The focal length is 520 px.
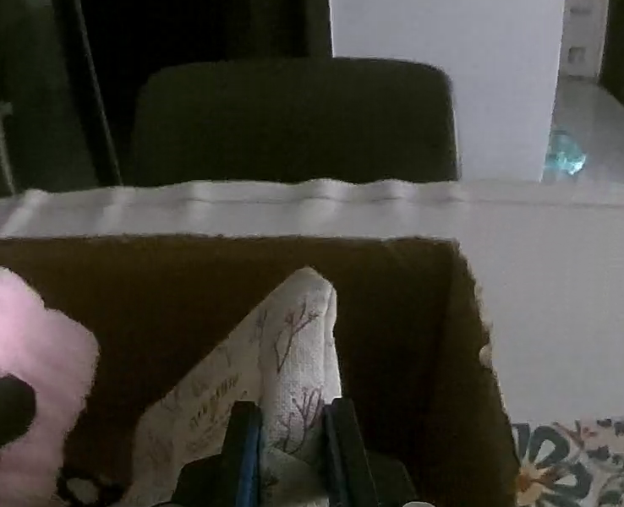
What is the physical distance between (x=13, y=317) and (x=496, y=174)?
145.4cm

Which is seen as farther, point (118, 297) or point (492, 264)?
point (492, 264)

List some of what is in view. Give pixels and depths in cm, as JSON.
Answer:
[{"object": "headband", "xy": [4, 348], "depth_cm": 13.2}, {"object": "cream printed fabric pouch", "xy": [283, 365], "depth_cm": 12.7}]

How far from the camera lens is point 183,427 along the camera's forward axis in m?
0.15

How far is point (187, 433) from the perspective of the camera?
0.15 metres

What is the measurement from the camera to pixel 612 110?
268.9cm

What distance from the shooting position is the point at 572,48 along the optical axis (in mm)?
2932

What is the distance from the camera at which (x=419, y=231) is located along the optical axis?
0.46 meters

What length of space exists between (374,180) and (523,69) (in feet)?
3.07

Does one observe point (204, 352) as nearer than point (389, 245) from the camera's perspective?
No

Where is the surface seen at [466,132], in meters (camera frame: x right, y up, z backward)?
(0.423, 0.334, -1.361)

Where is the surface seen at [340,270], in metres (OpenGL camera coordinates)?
(0.011, -0.007, -0.201)

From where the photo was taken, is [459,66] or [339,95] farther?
[459,66]

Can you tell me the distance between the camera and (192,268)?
0.21 meters

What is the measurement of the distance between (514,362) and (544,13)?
115.1cm

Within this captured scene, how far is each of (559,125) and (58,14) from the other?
2.36m

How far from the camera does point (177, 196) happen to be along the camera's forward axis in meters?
0.54

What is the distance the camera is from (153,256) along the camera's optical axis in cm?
20.6
